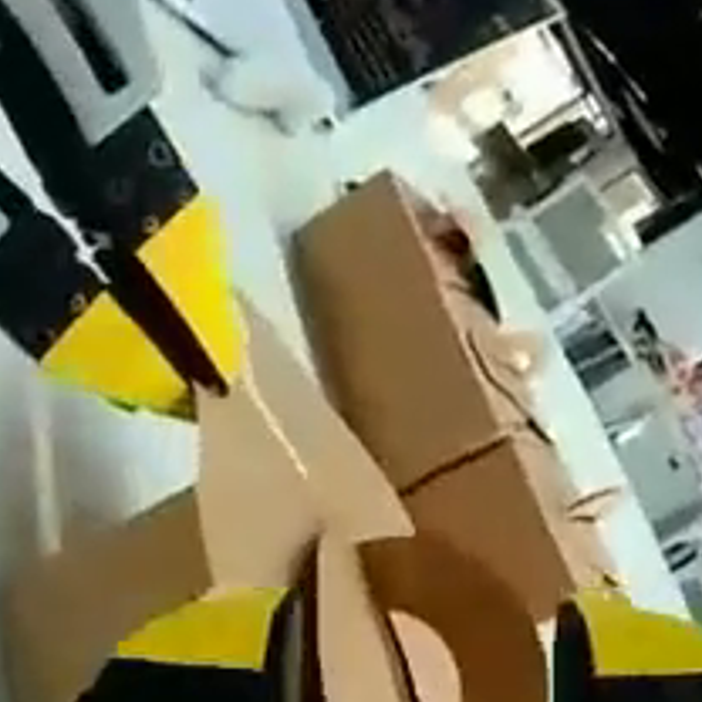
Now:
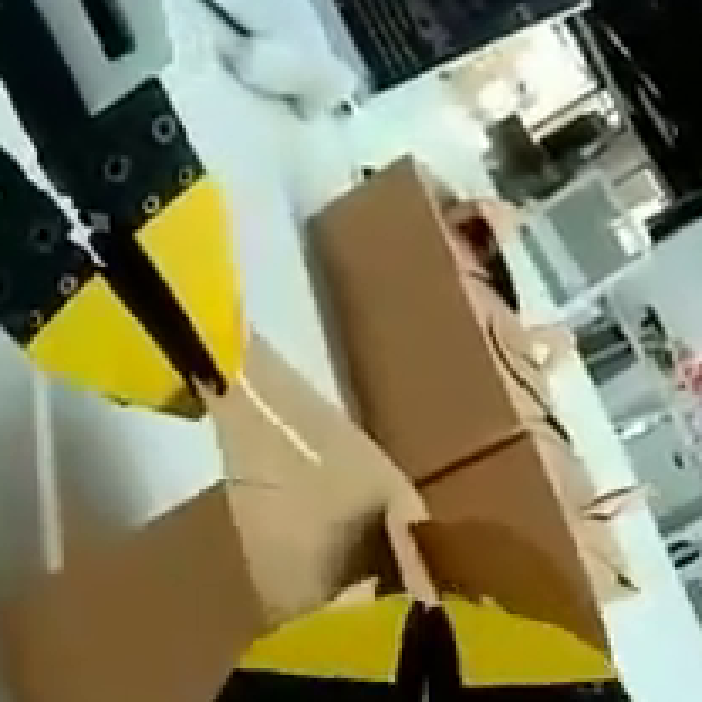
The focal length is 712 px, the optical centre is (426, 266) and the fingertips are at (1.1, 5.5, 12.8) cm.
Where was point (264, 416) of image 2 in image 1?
[263, 418]
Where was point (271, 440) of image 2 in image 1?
[264, 442]
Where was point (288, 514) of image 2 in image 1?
[271, 518]
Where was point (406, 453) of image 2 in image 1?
[392, 459]
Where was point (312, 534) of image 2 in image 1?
[292, 534]
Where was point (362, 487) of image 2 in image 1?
[346, 491]
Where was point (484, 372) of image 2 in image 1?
[464, 380]
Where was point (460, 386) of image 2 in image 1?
[442, 393]
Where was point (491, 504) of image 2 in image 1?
[471, 508]
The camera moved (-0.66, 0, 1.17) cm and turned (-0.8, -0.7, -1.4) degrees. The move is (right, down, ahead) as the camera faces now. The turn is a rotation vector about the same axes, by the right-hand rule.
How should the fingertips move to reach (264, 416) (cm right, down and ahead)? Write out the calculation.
In image 1: (263, 418)
Lens distortion: too large to triangulate
Depth ≈ 15.9 cm
Right of the camera ≈ -3.7 cm
Down from the camera ≈ 3.5 cm
From the fingertips = (right, down, depth) - fingertips = (-3.7, 3.5, 15.9) - (1.1, 5.5, 12.8) = (-4.8, -2.0, 3.1) cm
Is that point where the fingertips would close? no
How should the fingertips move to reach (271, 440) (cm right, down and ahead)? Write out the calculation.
In image 1: (264, 442)
Lens distortion: too large to triangulate
Depth ≈ 15.6 cm
Right of the camera ≈ -3.5 cm
Down from the camera ≈ 4.0 cm
From the fingertips = (right, down, depth) - fingertips = (-3.5, 4.0, 15.6) - (1.1, 5.5, 12.8) = (-4.6, -1.5, 2.8) cm
Is that point where the fingertips would close? no
